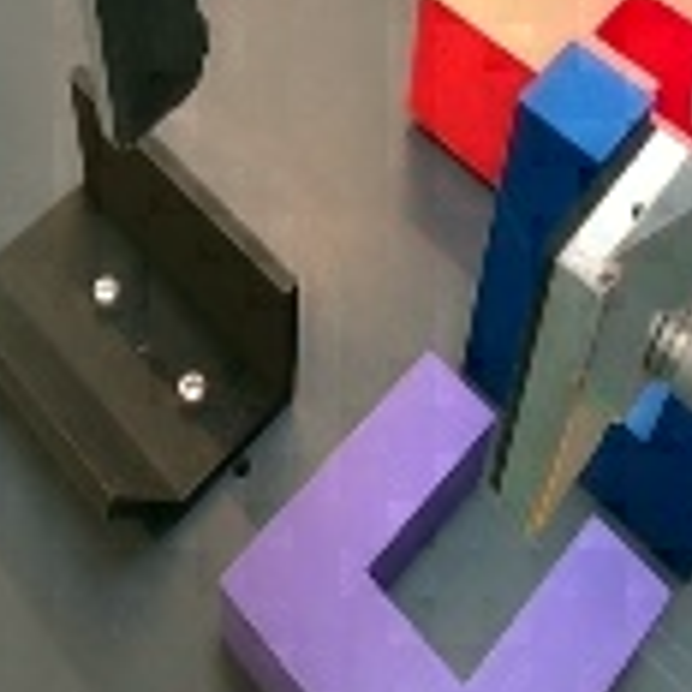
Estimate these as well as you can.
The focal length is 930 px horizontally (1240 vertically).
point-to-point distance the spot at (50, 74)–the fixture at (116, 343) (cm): 13.5
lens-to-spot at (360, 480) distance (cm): 30.3
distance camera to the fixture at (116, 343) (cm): 35.3
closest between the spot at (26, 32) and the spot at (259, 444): spot at (259, 444)
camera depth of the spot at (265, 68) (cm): 44.4
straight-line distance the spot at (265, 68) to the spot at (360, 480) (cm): 19.6
